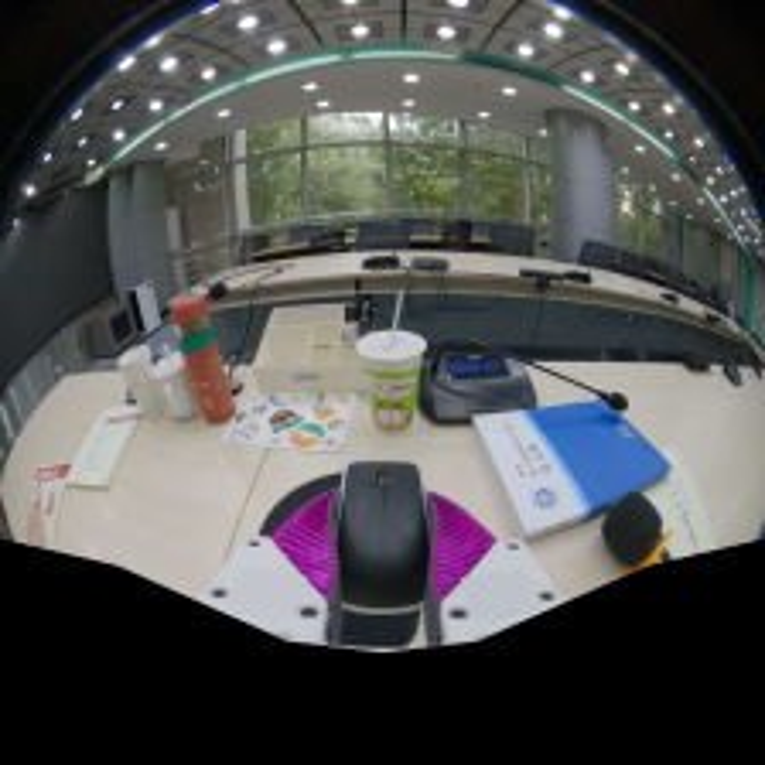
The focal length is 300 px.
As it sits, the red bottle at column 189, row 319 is 21.3 centimeters tall.
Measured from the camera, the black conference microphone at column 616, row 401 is 38.2 centimeters away.
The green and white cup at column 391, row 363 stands 13.5 centimeters high.
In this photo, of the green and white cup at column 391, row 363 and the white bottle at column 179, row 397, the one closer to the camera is the green and white cup.
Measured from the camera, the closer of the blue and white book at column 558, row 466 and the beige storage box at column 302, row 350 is the blue and white book.
